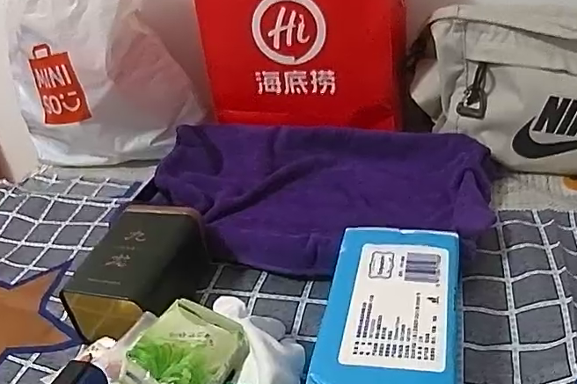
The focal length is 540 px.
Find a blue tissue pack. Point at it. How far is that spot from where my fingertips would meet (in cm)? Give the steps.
Where the fingertips would meet: at (345, 361), depth ≈ 12.9 cm
Blue tissue pack: at (385, 360), depth ≈ 31.6 cm
Ahead = object depth − fingertip depth = 31.6 − 12.9 = 18.7 cm
Right of the fingertips ≈ 2.6 cm
Down from the fingertips ≈ 5.3 cm
Straight-line distance = √(ahead² + right² + down²) = √(18.7² + 2.6² + 5.3²) = 19.6 cm
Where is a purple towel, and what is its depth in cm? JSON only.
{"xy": [278, 194], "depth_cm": 57.5}
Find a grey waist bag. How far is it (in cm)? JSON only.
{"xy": [551, 87], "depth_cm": 54.0}
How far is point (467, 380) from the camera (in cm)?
36.3
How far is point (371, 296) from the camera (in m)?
0.361
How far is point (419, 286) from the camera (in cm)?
36.7
